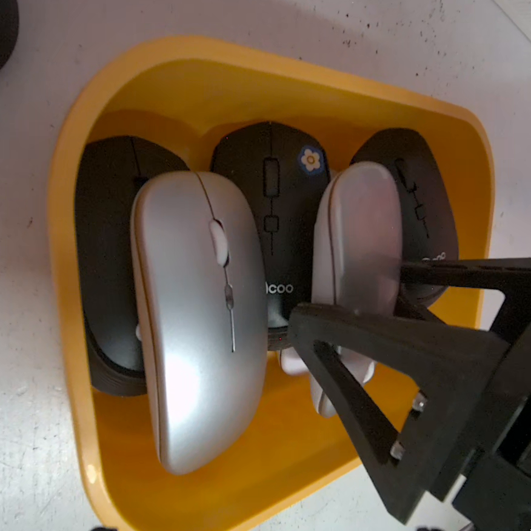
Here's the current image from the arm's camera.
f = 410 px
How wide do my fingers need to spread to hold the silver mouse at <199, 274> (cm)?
A grasp on the silver mouse at <199, 274> requires a jaw opening of about 4.7 cm.
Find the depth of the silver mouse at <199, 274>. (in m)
The range from the camera to the silver mouse at <199, 274> is 0.140 m.
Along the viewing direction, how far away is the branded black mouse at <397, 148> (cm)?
From the lens, the branded black mouse at <397, 148> is about 20.7 cm away.
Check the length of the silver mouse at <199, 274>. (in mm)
The length of the silver mouse at <199, 274> is about 101 mm.
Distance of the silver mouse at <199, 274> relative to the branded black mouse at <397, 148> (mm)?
The straight-line distance between the branded black mouse at <397, 148> and the silver mouse at <199, 274> is 131 mm.
